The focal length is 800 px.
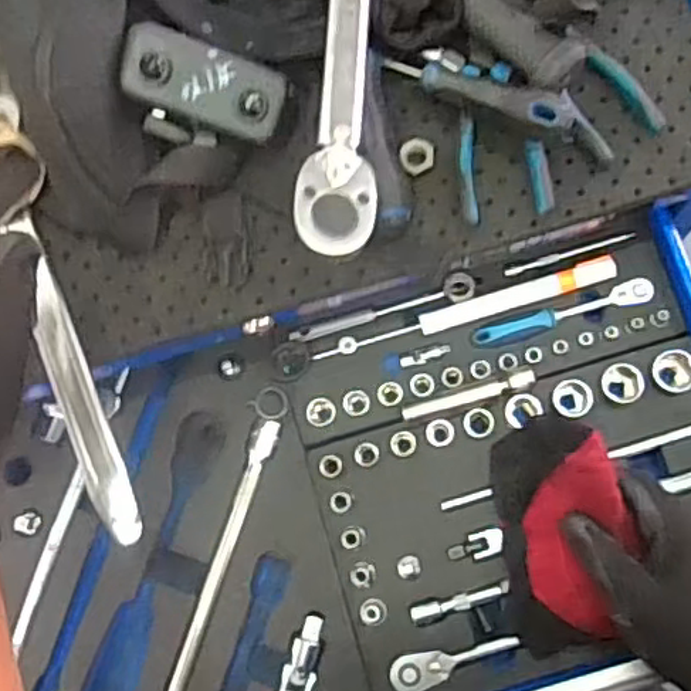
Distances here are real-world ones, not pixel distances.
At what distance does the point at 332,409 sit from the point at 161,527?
0.147 metres

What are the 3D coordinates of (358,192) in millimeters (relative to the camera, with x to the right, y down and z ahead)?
(7, -86, 453)

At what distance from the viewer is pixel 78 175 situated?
1.637 ft

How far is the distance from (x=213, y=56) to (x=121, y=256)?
137 mm

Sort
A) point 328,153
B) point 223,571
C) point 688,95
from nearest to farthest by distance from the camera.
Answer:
point 328,153 < point 688,95 < point 223,571

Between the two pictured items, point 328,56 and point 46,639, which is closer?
point 328,56

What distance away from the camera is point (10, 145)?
51.0 centimetres

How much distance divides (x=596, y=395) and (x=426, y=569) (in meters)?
0.167

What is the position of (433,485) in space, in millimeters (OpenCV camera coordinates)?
(61, 97, 548)

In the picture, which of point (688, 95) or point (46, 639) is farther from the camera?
point (46, 639)

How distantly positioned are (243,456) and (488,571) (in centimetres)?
18.9

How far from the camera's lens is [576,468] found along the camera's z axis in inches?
18.79

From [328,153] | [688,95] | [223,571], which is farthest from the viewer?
[223,571]

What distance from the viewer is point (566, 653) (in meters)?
0.503

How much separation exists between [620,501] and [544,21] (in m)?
0.287

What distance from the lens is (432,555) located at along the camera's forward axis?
21.38 inches

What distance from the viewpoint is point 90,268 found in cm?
52.4

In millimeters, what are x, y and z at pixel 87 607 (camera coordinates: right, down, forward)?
(-179, 182, 563)

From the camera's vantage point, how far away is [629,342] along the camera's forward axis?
0.545 m

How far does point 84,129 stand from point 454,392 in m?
0.288

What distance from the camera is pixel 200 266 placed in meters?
0.515

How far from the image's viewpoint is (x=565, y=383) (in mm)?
542

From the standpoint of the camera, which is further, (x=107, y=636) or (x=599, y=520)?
(x=107, y=636)
